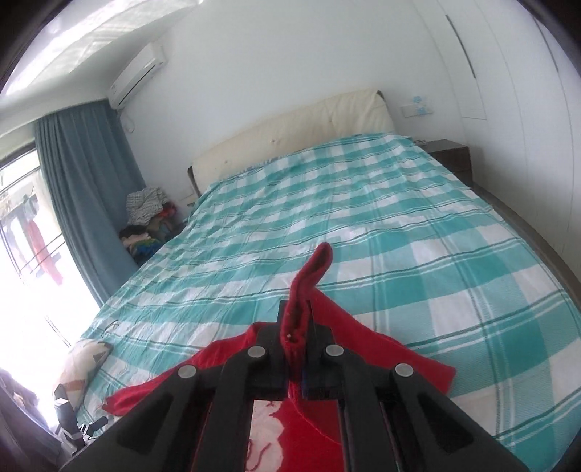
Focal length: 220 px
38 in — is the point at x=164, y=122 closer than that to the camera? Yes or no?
No
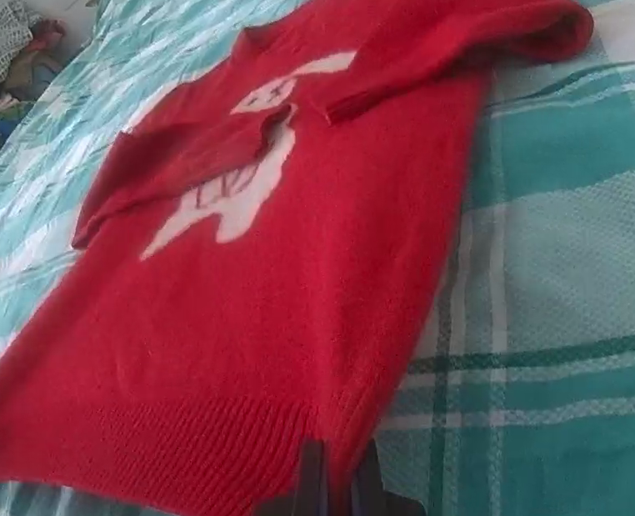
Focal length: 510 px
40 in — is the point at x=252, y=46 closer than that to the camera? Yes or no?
Yes
